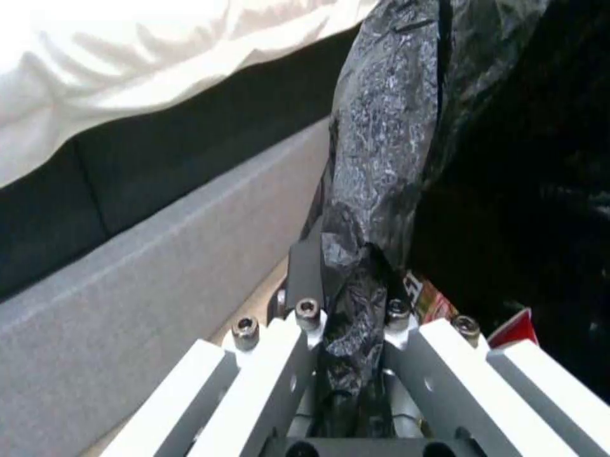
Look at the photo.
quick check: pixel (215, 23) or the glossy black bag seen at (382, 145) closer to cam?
glossy black bag seen at (382, 145)
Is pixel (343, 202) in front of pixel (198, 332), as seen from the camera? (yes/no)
yes
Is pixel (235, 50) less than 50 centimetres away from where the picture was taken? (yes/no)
yes
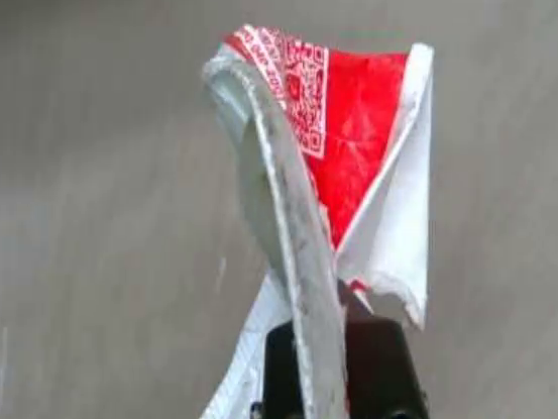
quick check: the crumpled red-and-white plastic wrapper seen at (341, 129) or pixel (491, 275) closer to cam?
crumpled red-and-white plastic wrapper seen at (341, 129)
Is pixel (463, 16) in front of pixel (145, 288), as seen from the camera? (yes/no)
no
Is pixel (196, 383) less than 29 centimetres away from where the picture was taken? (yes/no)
yes
